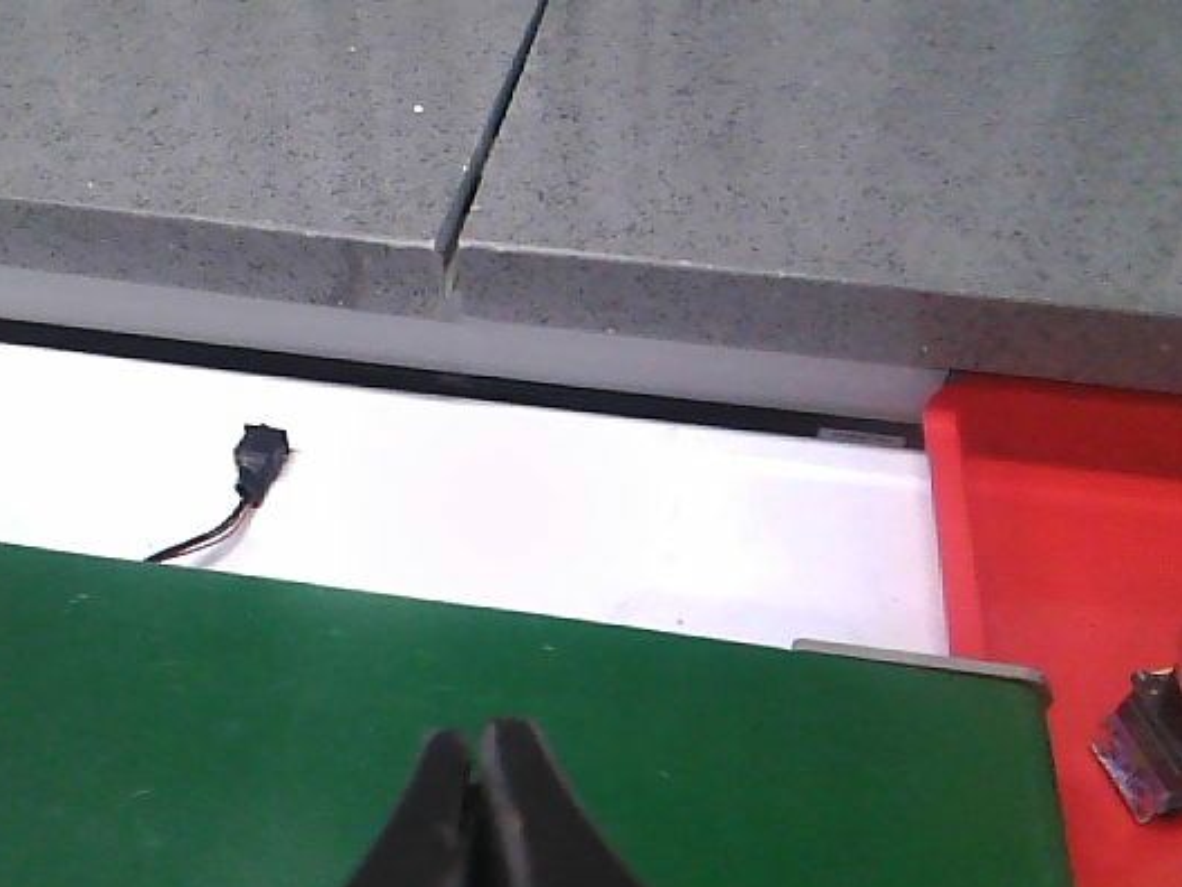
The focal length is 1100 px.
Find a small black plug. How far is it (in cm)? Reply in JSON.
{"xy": [260, 458], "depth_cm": 50.6}
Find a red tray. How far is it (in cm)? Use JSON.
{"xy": [1062, 480], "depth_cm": 49.6}
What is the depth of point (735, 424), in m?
0.529
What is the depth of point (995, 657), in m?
0.434
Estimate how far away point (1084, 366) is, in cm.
45.2
